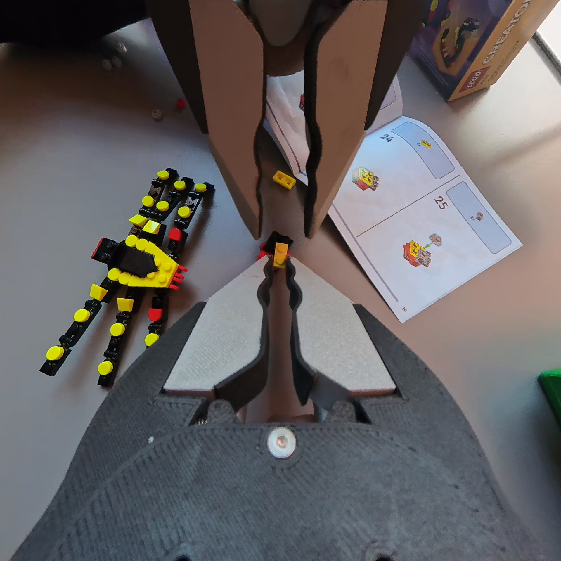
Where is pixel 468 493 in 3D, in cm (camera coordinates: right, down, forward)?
(3.4, 3.9, 4.3)

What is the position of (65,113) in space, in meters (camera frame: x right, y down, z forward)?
(-0.192, -0.149, 0.210)

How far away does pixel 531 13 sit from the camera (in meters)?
0.15

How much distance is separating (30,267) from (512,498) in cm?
34.3

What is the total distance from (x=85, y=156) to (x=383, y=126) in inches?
9.72

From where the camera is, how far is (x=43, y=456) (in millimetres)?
145

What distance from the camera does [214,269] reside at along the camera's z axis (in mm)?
169

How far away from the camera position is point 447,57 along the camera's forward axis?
7.02 inches

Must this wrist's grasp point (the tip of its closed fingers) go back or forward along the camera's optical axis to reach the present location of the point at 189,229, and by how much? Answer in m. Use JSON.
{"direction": "forward", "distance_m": 0.025}

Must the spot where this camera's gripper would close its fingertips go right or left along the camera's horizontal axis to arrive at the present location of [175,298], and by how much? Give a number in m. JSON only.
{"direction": "left", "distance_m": 0.074}

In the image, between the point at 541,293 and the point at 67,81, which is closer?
the point at 541,293

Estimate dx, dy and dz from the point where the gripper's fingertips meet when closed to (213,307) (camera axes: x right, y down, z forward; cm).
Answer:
(-2.6, 2.5, -6.0)

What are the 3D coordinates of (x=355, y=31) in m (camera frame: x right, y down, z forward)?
(0.028, -0.093, 0.088)

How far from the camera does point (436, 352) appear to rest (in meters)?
0.15

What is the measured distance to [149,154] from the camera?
19.6 centimetres

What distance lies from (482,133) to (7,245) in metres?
0.38

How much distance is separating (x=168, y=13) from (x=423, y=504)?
149 mm

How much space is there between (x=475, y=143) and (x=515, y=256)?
0.09 metres

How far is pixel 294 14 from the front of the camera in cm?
10.1

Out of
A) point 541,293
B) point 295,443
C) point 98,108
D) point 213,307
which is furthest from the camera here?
point 98,108

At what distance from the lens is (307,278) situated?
112mm

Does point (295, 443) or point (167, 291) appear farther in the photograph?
point (167, 291)

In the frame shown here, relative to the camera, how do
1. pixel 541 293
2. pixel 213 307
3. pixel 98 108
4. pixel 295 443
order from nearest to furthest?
pixel 295 443 → pixel 213 307 → pixel 541 293 → pixel 98 108

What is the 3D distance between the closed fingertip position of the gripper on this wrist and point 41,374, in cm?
17.6

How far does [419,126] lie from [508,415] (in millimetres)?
203

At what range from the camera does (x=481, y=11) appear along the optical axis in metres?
0.15

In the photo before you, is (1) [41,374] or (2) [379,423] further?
(1) [41,374]
